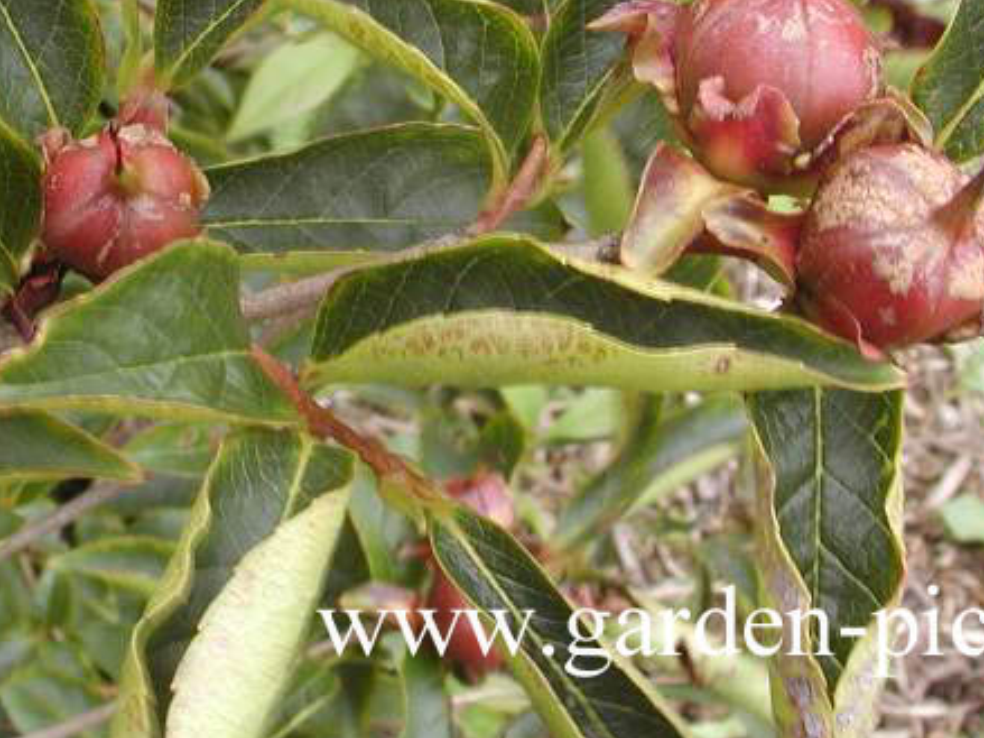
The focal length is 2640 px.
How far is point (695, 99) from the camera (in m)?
0.28
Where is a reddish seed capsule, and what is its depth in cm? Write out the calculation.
Pixel: (756, 63)
Opposite edges: (671, 108), (855, 10)
Size in the image = √((855 − 671)² + (108 − 10)²) = 208 px
Physical size ≈ 2.2 cm
Distance = focal length × physical size / size in the image = 2640 × 2.2 / 208 = 27.9 cm
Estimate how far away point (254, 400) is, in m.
0.28
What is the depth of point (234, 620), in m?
0.27
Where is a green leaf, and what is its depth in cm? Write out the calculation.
Pixel: (561, 326)
Opposite edges: (319, 312), (897, 375)
Size in the image = √((897 − 319)² + (375 − 312)²) = 581 px
Physical size ≈ 6.0 cm
Distance = focal length × physical size / size in the image = 2640 × 6.0 / 581 = 27.3 cm
